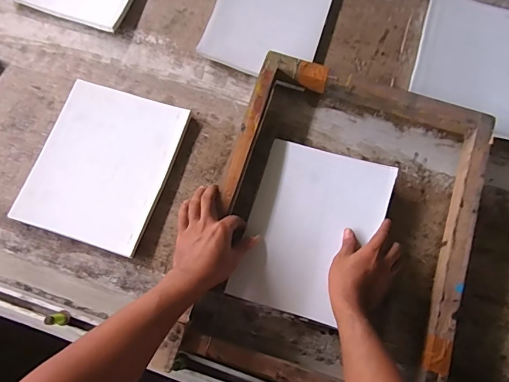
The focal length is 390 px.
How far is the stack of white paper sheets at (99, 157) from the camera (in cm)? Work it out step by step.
Edge pixels: (128, 92), (70, 237)
Physical span ≈ 27.1 cm
Span in pixels = √((128 − 70)² + (237 − 92)²) = 156 px
Distance = focal length × physical span / span in pixels = 390 × 27.1 / 156 = 67.8 cm
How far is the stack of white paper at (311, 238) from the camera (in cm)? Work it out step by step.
Edge pixels: (336, 154), (286, 312)
Physical span ≈ 26.8 cm
Span in pixels = √((336 − 286)² + (312 − 154)²) = 166 px
Distance = focal length × physical span / span in pixels = 390 × 26.8 / 166 = 63.0 cm
